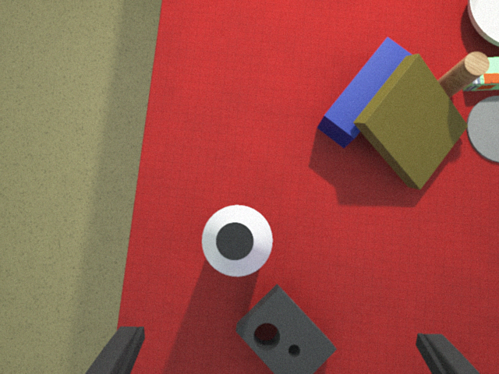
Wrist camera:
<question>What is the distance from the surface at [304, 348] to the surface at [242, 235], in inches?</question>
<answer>roughly 7.8 inches</answer>
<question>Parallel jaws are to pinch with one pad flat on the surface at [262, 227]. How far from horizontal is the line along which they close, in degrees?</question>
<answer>roughly 29°</answer>
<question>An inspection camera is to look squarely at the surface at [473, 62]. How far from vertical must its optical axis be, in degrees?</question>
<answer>roughly 0°</answer>
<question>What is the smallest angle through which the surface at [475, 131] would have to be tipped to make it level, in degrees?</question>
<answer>roughly 0°</answer>
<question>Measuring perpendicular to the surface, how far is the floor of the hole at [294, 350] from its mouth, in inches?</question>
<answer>roughly 0.7 inches</answer>
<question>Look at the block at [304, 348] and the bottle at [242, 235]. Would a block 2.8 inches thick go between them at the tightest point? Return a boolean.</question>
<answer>false</answer>
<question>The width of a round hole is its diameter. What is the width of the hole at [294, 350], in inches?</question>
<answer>roughly 0.5 inches</answer>
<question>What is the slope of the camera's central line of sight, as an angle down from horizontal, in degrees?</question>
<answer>roughly 82°</answer>
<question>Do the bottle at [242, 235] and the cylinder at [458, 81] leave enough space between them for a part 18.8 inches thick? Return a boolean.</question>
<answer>false</answer>
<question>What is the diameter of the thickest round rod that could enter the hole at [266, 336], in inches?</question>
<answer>roughly 1.2 inches</answer>
